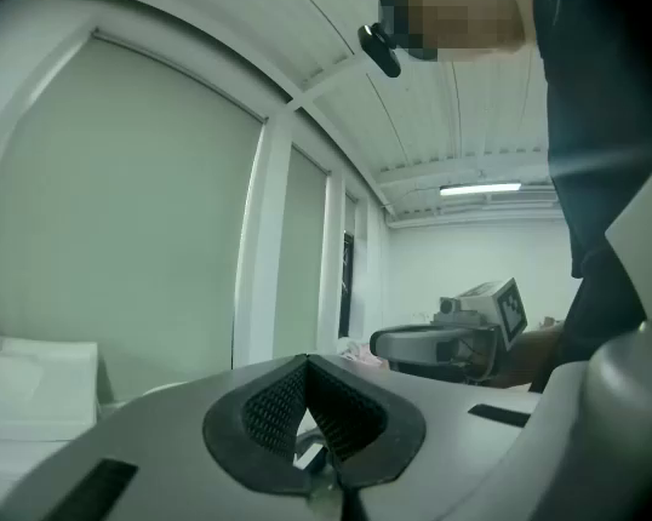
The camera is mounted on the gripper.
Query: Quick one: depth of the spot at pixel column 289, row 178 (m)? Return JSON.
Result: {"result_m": 1.695}
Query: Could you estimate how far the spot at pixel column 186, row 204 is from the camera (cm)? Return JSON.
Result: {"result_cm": 89.1}
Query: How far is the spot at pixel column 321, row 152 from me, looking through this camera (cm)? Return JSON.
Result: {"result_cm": 197.1}
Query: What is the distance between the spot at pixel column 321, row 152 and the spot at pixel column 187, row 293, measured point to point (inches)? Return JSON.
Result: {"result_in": 77.7}
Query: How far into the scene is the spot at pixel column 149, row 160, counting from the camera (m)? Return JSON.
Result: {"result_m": 0.675}
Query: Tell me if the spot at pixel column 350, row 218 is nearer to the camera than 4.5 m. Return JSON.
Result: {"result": true}
